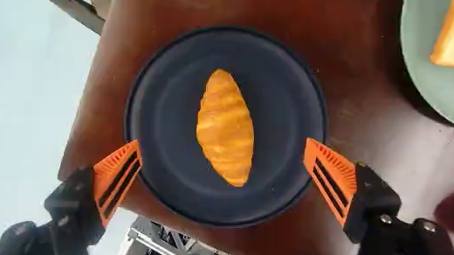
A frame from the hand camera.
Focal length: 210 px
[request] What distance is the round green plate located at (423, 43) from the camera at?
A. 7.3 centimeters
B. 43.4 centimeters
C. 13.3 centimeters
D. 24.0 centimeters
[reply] D
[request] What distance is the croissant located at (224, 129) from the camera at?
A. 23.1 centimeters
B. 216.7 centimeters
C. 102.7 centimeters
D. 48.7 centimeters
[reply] A
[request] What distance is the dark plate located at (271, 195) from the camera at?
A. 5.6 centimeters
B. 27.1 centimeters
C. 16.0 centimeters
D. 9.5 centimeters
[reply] B
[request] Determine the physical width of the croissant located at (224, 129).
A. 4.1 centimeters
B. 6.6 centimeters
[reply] B
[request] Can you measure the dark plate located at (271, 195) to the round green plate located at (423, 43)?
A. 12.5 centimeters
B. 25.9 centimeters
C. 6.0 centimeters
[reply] B
